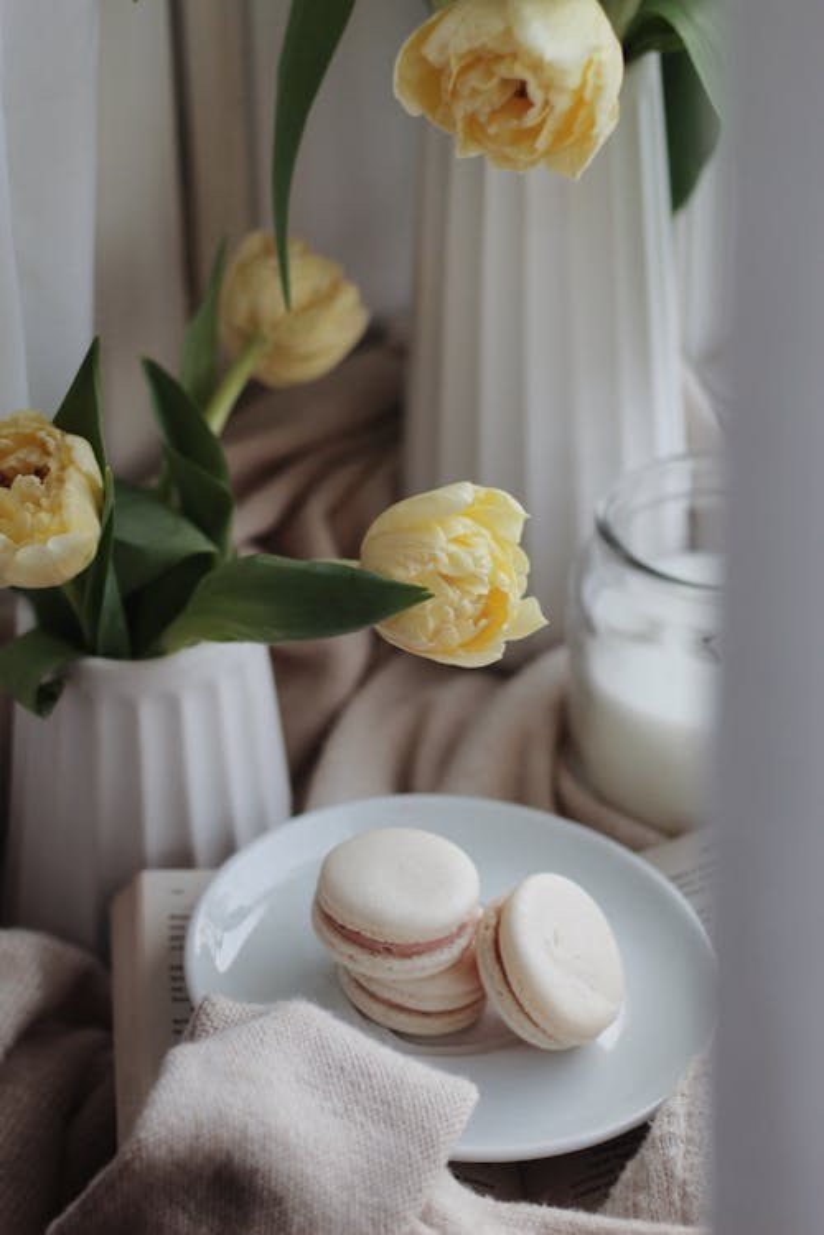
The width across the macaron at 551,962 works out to 49 mm.
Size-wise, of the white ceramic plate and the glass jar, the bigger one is the white ceramic plate.
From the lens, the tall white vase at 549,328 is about 885 mm away.
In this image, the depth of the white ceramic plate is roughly 751 mm.
